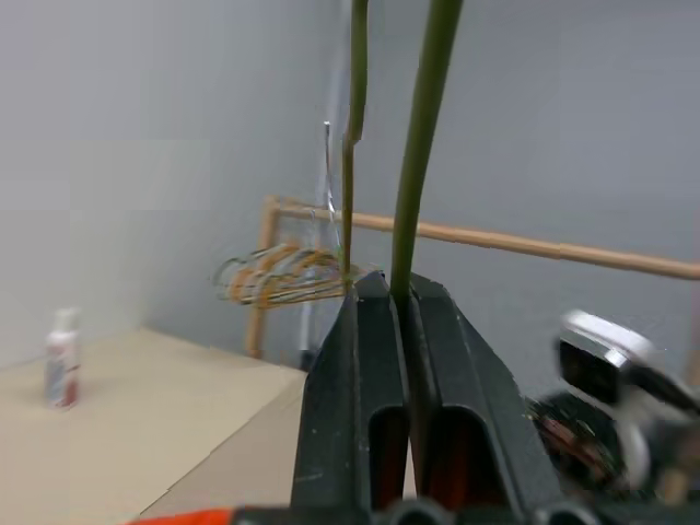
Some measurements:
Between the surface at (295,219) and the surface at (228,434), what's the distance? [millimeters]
449 mm

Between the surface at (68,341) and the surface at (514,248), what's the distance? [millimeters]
704 mm

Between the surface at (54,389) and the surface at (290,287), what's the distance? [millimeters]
381 mm

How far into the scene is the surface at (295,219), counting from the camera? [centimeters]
88.1 cm

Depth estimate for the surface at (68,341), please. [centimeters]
55.9 cm

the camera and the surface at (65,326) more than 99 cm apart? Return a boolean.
false

